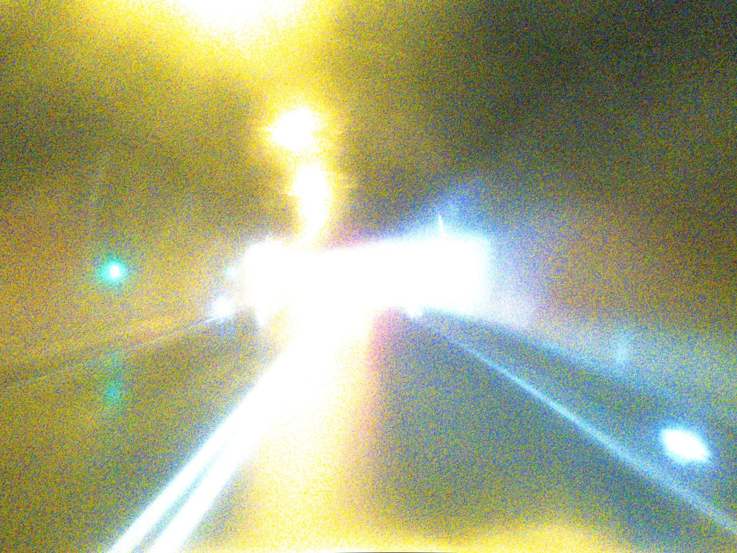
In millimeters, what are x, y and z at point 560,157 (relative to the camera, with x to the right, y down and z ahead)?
(3623, -2136, 13890)

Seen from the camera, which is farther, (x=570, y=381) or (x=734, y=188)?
(x=570, y=381)

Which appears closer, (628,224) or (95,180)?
(628,224)

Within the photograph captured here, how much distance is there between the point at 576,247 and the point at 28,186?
10.3m

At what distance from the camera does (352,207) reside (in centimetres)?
4086

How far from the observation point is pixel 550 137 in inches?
558

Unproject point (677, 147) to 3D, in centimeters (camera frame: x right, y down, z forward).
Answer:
(389, -155, 922)

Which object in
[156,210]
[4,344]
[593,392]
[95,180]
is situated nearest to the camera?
[593,392]

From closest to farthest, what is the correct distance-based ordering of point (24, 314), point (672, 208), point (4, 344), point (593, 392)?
1. point (593, 392)
2. point (672, 208)
3. point (4, 344)
4. point (24, 314)

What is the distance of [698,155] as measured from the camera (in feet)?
28.2

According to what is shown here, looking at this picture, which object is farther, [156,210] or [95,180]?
[156,210]

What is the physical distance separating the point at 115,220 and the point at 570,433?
1528 cm

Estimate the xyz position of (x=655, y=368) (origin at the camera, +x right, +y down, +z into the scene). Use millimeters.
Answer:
(3802, 1157, 9722)

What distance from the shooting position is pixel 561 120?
13.3 metres

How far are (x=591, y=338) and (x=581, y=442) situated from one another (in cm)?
486

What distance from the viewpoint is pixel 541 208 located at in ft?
54.5

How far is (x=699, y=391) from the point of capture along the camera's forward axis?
8329mm

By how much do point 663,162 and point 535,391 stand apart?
3.37 meters

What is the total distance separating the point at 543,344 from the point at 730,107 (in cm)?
804

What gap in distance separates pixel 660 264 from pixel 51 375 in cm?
900

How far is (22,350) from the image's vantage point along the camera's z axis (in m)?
13.6

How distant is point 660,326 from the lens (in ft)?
32.6

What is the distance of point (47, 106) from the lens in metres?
14.2
